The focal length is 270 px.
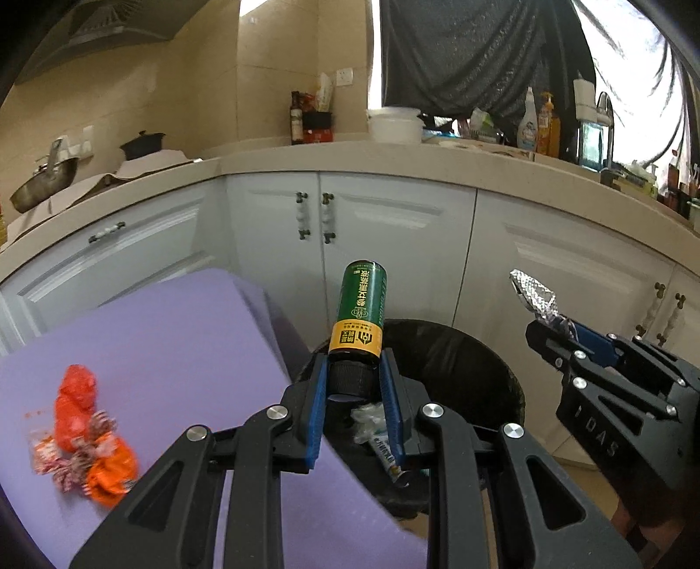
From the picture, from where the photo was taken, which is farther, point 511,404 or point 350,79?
point 350,79

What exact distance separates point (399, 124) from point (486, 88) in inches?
17.14

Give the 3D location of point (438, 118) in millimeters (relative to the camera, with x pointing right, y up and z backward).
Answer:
(311, 644, -798)

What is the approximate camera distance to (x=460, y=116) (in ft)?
2.466

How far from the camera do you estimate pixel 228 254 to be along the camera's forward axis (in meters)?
0.849

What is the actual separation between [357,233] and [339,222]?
5.0 cm

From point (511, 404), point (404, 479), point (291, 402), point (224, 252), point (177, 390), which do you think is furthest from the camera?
point (224, 252)

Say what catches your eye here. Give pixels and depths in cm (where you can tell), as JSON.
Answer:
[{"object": "small green bottle", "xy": [360, 310], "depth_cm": 12.1}, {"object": "cluttered beige counter", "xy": [393, 153], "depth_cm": 41.8}, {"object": "purple table", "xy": [174, 342], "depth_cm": 24.1}, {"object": "black-lined trash bin", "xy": [442, 345], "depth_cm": 37.3}, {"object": "wok", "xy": [44, 184]}, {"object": "foil", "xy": [531, 295], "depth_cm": 15.2}]

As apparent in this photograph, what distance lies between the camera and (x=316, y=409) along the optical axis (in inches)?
3.15

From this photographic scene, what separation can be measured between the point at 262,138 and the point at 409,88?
619mm

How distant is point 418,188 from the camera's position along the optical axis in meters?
0.448

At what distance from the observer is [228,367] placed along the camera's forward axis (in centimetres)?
22.0

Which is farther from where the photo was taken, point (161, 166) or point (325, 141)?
point (325, 141)

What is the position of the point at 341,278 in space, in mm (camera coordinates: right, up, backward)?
(-30, 39, -656)

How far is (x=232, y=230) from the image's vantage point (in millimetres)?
819

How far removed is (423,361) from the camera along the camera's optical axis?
0.385 m

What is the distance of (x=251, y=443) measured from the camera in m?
0.061

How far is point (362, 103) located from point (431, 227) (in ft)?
2.651
